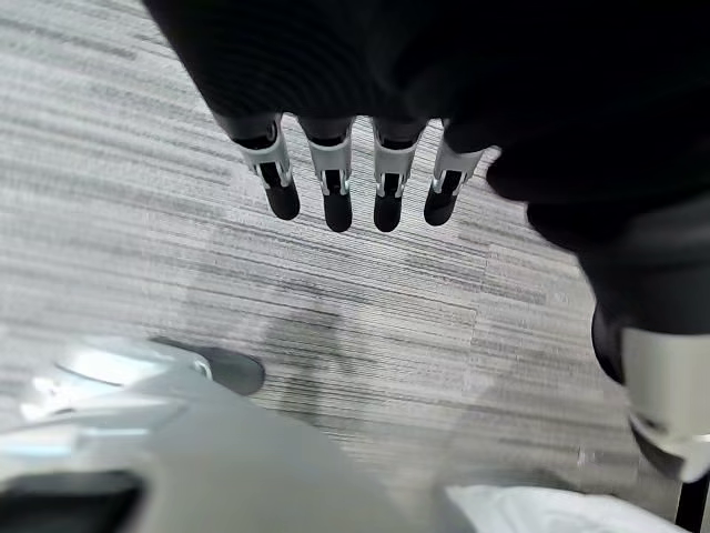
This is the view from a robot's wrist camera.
(1) is the point at (x=190, y=250) behind the point at (x=547, y=441) depth-wise
Answer yes or no.
Solution: No.
(2) From where this photo was taken, how far away is the point at (x=546, y=191)? Give it in m.
Solution: 0.088
(3) Is the point at (x=321, y=142) in front of the point at (x=20, y=331), as seen from the camera? Answer yes or no.
Solution: Yes.
(4) What's the camera's distance to the point at (x=159, y=163)? Give it in m.
Solution: 0.496
(5) The point at (x=424, y=445) — depth? Give it in m.
Solution: 0.596
(6) Q: distance between the point at (x=190, y=250) and the point at (x=547, y=441)? Give it in m.
Solution: 0.711
(7) Estimate the real-world distance between the point at (x=424, y=445) and the point at (x=20, y=331). Give it in m.
Solution: 0.610
